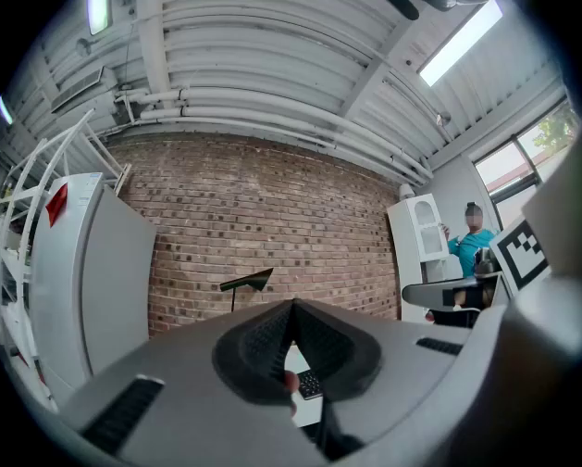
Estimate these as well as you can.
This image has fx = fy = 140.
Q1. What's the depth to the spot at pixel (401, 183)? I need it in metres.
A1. The camera is 1.91 metres from the spot at pixel (401, 183).

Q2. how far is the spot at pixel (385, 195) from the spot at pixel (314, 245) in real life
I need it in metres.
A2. roughly 1.33 metres

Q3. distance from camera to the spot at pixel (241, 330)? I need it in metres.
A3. Somewhere near 0.06 metres.

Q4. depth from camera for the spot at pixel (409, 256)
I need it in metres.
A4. 1.16 metres, roughly.

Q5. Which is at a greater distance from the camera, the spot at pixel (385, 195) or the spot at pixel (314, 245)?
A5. It's the spot at pixel (385, 195).

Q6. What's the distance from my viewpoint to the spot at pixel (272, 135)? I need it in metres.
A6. Depth: 1.26 metres.

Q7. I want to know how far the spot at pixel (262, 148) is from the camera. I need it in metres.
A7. About 1.20 metres from the camera.

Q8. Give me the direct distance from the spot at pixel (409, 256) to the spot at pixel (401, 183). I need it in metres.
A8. Close to 1.45 metres.

